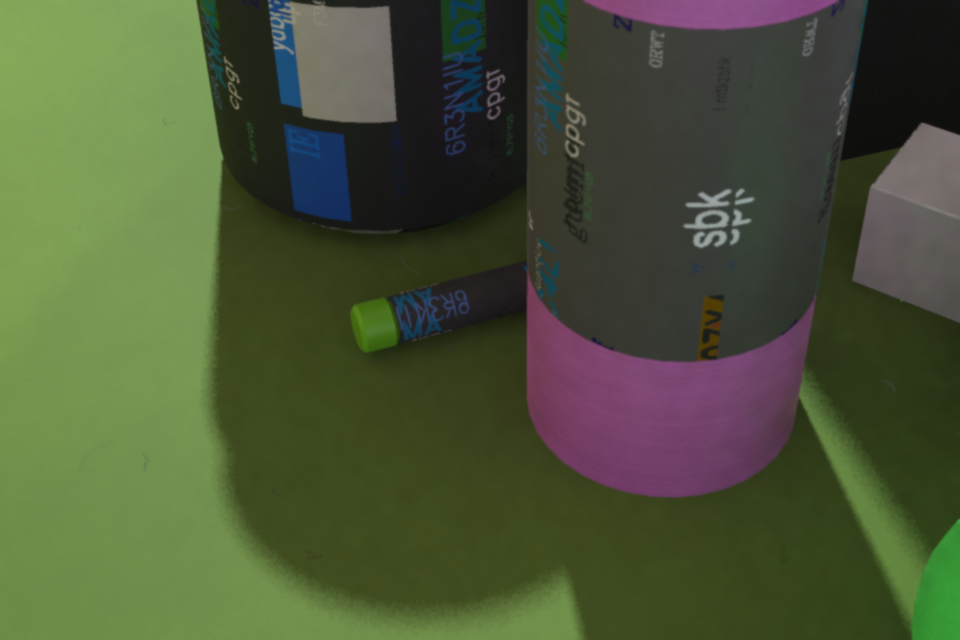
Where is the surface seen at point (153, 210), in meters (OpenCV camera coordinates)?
(-0.084, -0.028, 0.405)

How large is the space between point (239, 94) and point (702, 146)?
0.479 feet

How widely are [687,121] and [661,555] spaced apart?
0.10 m

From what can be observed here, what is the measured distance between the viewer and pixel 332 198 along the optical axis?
0.38 metres

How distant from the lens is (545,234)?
0.30 metres

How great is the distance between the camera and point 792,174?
0.28 metres

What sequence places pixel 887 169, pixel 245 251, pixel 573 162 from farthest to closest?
pixel 245 251, pixel 887 169, pixel 573 162

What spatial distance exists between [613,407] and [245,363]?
0.306ft

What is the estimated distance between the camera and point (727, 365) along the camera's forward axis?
0.31 m

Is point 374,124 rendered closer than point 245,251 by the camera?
Yes

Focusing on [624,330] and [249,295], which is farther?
[249,295]

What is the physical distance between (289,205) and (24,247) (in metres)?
0.07

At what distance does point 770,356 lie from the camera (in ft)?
1.02

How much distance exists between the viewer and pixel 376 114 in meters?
0.36

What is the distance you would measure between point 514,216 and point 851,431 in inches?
4.12

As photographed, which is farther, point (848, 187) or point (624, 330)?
point (848, 187)

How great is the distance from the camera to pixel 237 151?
394 mm

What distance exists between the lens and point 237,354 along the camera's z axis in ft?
1.20

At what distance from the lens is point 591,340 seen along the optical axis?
309mm

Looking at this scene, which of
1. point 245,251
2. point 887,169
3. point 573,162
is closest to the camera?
point 573,162

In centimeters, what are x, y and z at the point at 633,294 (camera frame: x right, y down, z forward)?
(2.9, -0.5, 29.5)

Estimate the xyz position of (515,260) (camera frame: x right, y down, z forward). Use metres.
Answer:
(0.009, -0.015, 0.388)

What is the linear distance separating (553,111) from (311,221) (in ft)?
0.40
